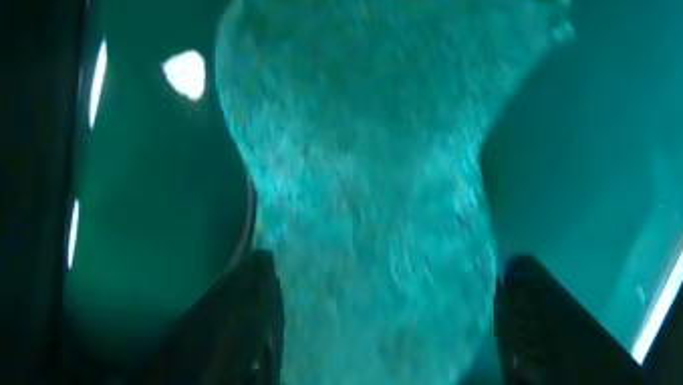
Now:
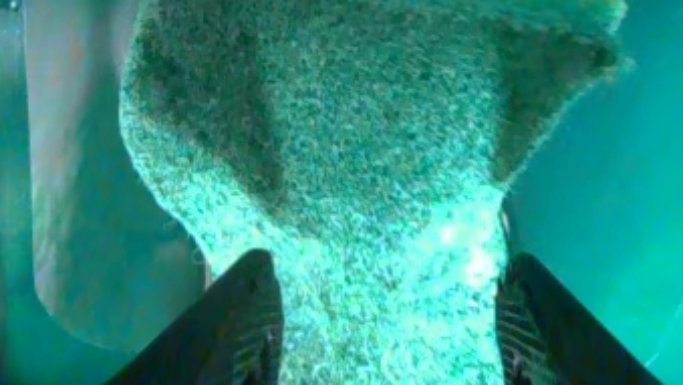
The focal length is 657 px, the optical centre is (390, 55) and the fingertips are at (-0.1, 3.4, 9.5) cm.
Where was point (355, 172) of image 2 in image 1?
[383, 100]
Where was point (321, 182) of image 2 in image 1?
[358, 106]
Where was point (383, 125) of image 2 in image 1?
[405, 66]
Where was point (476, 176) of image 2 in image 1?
[465, 113]
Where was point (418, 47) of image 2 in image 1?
[431, 9]
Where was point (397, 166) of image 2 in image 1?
[413, 97]
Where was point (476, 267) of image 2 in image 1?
[460, 193]
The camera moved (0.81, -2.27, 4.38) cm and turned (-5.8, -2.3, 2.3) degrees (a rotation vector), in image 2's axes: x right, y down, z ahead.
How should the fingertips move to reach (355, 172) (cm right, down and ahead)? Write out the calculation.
In image 1: (383, 100)
Lens distortion: small
With the camera's turn undone = (383, 100) rotated by (5.8, 2.3, -2.3) degrees = (410, 33)
Shift in y = 33 − 172 = -139 px
Pixels from centre = 33 − 55 = -22 px
Depth = (focal length × move down − pixels from centre × move ahead) ÷ shift = (657 × (-2.27) − (-22) × 4.38) ÷ (-139) = (-1491.39 − (-96.36)) ÷ (-139) = -1395.03 ÷ (-139) = 10.0 cm
Right of the camera = (x − centre x) × depth ÷ focal length = (355 − 390) × 10.0 ÷ 657 = -0.5 cm
Down from the camera = (y − centre y) × depth ÷ focal length = (172 − 55) × 10.0 ÷ 657 = 1.8 cm
Offset = (right, down, depth) − fingertips = (-0.5, 1.8, 10.0) − (-0.1, 3.4, 9.5) = (-0.4, -1.6, 0.5) cm
Is that point where the fingertips would close? maybe
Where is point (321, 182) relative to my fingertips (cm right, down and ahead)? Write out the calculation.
In image 1: (358, 106)
Lens distortion: small
With the camera's turn undone = (358, 106) rotated by (5.8, 2.3, -2.3) degrees = (385, 40)
Shift in y = 40 − 182 = -142 px
Pixels from centre = 40 − 55 = -15 px
Depth = (focal length × move down − pixels from centre × move ahead) ÷ shift = (657 × (-2.27) − (-15) × 4.38) ÷ (-142) = (-1491.39 − (-65.7)) ÷ (-142) = -1425.69 ÷ (-142) = 10.0 cm
Right of the camera = (x − centre x) × depth ÷ focal length = (321 − 390) × 10.0 ÷ 657 = -1.1 cm
Down from the camera = (y − centre y) × depth ÷ focal length = (182 − 55) × 10.0 ÷ 657 = 1.9 cm
Offset = (right, down, depth) − fingertips = (-1.1, 1.9, 10.0) − (-0.1, 3.4, 9.5) = (-1.0, -1.5, 0.5) cm
Is that point where the fingertips would close? maybe
